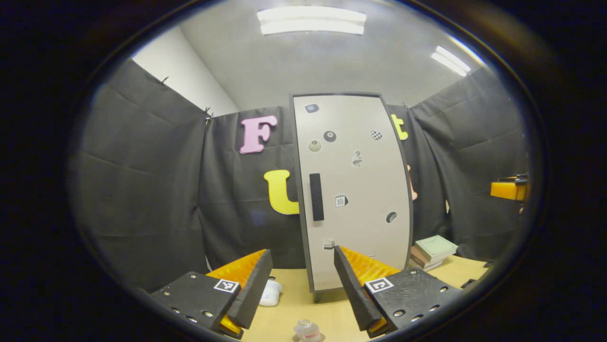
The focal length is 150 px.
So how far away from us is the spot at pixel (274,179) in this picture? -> 727 mm
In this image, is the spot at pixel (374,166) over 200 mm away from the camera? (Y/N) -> Y
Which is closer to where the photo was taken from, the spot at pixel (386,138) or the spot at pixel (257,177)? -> the spot at pixel (386,138)
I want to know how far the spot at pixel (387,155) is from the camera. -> 369 mm
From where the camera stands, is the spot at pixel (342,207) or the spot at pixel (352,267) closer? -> the spot at pixel (352,267)
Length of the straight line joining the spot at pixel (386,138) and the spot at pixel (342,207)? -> 255 mm
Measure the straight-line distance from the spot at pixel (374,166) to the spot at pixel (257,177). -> 563 mm
